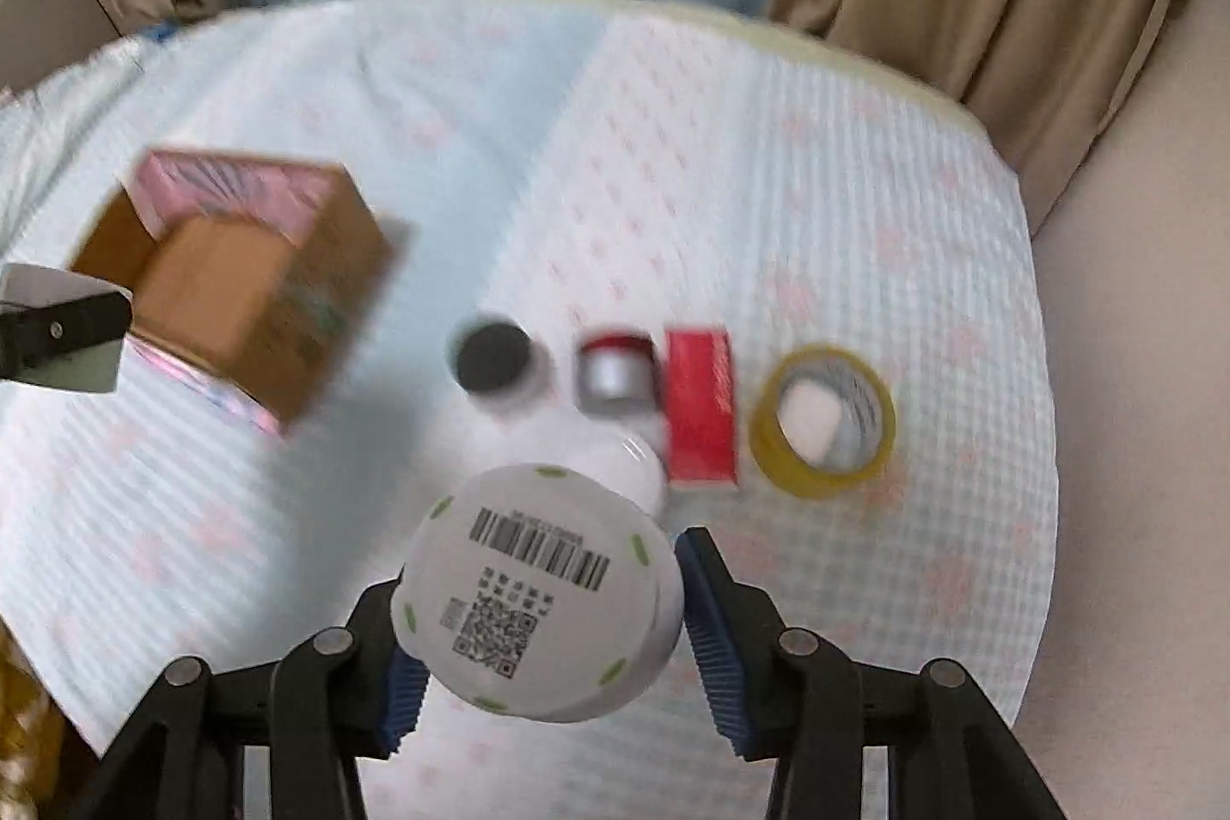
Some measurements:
Does the black-lidded jar at (494, 363) stretch wider than 10 cm? -> nope
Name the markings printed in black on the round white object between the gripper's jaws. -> A barcode, a QR code and some text
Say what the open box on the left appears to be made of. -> Brown cardboard
i need the depth for the black-lidded jar at (494, 363)
(in centimeters) -> 32.2 cm
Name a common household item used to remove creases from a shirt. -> A clothes iron
ok so the object at (544, 593) and the red carton at (700, 413), which one is further away from the camera in this shot -> the red carton
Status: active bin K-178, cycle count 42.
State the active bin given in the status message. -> The active bin is K-178.
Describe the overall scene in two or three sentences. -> A black gripper with blue ribbed pads is around a round white container above a surface covered with pale, printed fabric. Several small items sit beyond it, along with an open box on the left. Brown drapery hangs at the top right.
